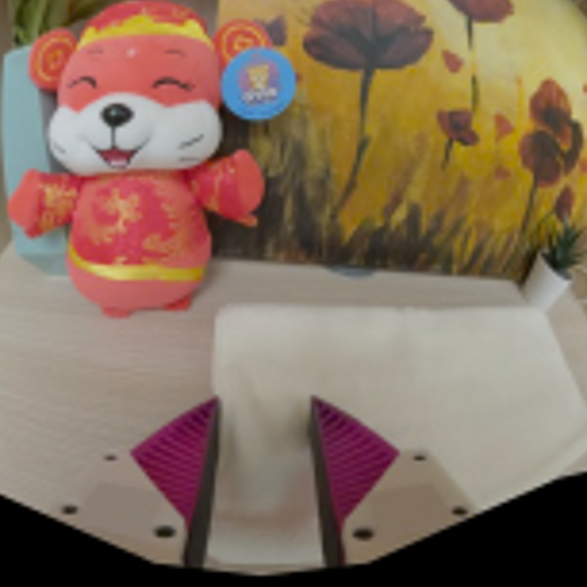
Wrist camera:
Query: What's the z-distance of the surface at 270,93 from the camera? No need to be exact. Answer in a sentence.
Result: The distance between the lens and the surface at 270,93 is 19 cm.
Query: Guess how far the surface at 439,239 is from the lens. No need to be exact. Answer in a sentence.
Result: By my estimate, the surface at 439,239 is 30 cm from the camera.
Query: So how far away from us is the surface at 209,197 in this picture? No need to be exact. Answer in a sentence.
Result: The distance between the lens and the surface at 209,197 is 20 cm.
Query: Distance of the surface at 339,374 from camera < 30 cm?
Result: Yes
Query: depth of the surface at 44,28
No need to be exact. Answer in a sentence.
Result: Looking through the camera, the surface at 44,28 is about 11 cm away.
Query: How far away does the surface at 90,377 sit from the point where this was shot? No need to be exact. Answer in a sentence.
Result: Along the camera's viewing axis, the surface at 90,377 is 19 cm out.
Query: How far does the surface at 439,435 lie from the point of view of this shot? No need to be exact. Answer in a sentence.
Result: The distance from the camera to the surface at 439,435 is 19 cm.
